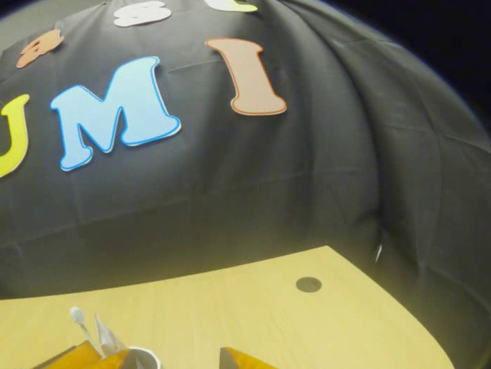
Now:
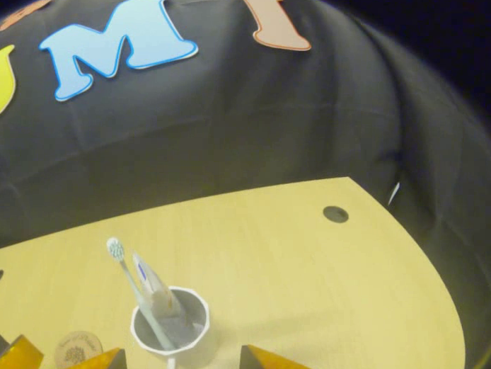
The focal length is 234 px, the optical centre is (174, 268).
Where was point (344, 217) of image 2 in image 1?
[317, 287]
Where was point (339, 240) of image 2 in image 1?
[310, 308]
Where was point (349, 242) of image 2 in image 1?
[321, 309]
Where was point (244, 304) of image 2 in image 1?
out of view
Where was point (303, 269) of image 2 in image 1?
[267, 339]
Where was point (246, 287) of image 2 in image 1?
[208, 357]
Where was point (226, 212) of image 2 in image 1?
[203, 288]
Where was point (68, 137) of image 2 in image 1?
[68, 208]
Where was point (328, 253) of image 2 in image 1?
[296, 323]
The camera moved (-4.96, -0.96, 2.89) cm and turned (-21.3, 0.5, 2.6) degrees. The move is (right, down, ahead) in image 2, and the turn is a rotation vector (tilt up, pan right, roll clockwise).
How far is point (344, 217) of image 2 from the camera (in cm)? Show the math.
In image 1: (317, 287)
Lens distortion: too large to triangulate
Depth by eye ≈ 35.0 cm
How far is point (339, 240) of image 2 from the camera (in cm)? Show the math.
In image 1: (310, 308)
Lens distortion: too large to triangulate
Depth by eye ≈ 31.7 cm
